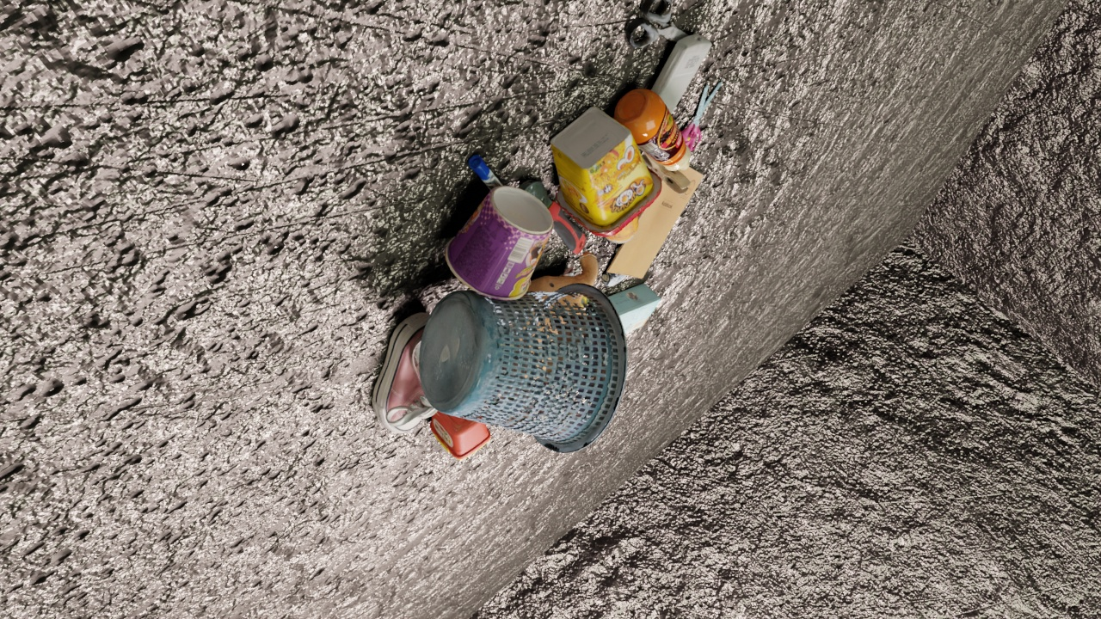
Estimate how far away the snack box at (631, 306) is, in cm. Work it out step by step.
Edge pixels: (618, 316), (659, 297)
True span: about 8.7 cm
Span in the image = sqrt((659 - 618)^2 + (316 - 297)^2) = 45 px
Focal length: about 790 px
Distance from the camera = focal length * true span / span in the image = 790 * 8.7 / 45 = 152.7 cm
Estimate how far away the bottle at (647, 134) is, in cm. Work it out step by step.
Edge pixels: (626, 93), (686, 165)
True span: about 12.2 cm
Span in the image = sqrt((686 - 626)^2 + (165 - 93)^2) = 94 px
Distance from the camera = focal length * true span / span in the image = 790 * 12.2 / 94 = 102.5 cm
